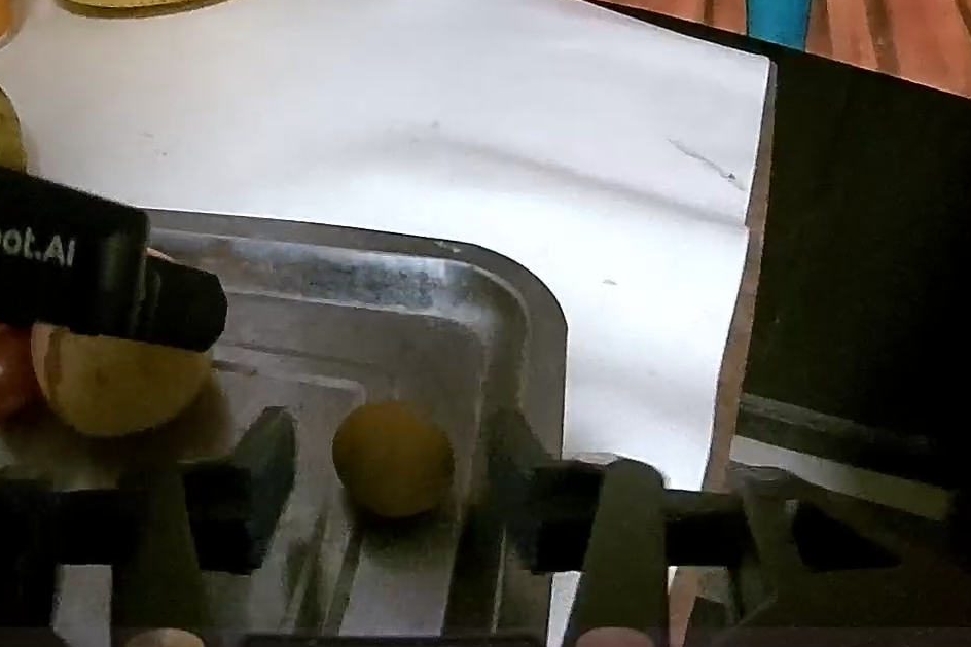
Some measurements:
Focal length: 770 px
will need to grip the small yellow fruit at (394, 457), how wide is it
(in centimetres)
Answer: Looks like 2.7 centimetres.
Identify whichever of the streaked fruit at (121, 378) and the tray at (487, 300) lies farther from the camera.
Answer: That would be the tray.
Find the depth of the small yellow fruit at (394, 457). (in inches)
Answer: Around 6.6 inches.
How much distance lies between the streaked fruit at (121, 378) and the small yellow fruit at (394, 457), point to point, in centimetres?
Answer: Approximately 6.9 centimetres.
